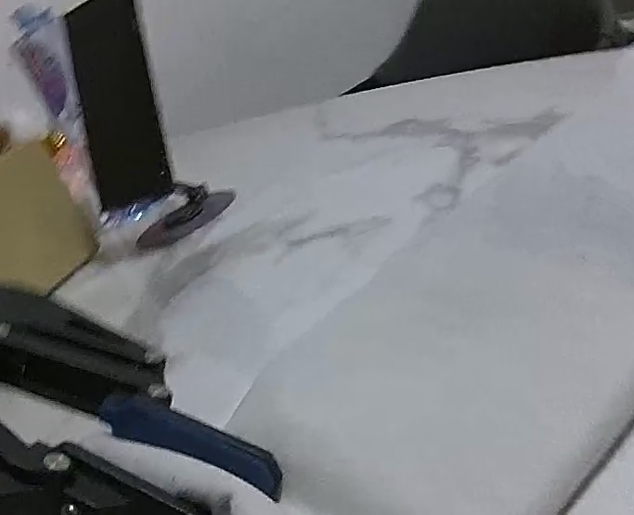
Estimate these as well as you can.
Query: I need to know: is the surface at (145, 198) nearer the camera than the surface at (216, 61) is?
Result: Yes
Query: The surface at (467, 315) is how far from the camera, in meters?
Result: About 0.204 metres
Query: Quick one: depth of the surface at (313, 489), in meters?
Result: About 0.188 metres
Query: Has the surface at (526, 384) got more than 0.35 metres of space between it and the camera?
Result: No
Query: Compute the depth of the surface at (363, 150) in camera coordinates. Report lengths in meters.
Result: About 0.505 metres
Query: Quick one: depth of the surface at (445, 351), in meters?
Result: About 0.198 metres
